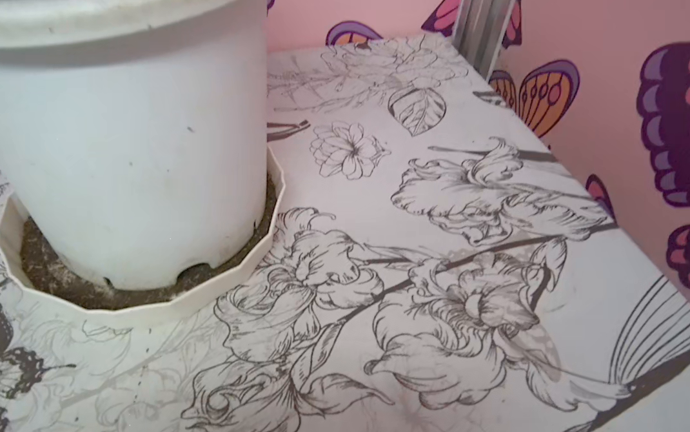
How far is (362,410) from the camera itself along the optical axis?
19.3 centimetres

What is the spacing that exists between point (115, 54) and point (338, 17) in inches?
12.86

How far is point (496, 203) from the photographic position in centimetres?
30.2

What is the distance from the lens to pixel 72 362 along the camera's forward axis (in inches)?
7.51

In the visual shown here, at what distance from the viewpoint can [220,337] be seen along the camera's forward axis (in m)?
0.210

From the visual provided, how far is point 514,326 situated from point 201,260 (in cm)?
16.6

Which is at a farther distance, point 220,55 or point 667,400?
point 667,400

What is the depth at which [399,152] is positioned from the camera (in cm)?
33.4

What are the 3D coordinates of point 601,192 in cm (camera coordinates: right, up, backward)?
(18.2, 1.3, -34.9)

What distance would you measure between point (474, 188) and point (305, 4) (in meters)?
0.230

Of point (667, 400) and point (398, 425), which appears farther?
point (667, 400)

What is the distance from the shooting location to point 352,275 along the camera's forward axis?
24.8 cm

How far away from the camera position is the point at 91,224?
188mm

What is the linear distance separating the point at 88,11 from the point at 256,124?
0.311ft

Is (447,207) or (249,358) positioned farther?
(447,207)

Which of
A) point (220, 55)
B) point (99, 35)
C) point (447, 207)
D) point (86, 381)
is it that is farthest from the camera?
point (447, 207)

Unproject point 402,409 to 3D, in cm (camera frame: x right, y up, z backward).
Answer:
(2.5, -8.2, -19.5)

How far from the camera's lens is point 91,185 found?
0.172 metres

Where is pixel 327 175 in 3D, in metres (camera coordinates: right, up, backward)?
(-0.014, 0.025, -0.307)

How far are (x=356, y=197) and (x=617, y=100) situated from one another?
19.0cm

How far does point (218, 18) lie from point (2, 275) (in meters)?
0.191

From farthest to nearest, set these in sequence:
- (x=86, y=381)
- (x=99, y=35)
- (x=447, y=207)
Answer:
(x=447, y=207) → (x=86, y=381) → (x=99, y=35)

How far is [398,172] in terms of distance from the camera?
1.035 ft
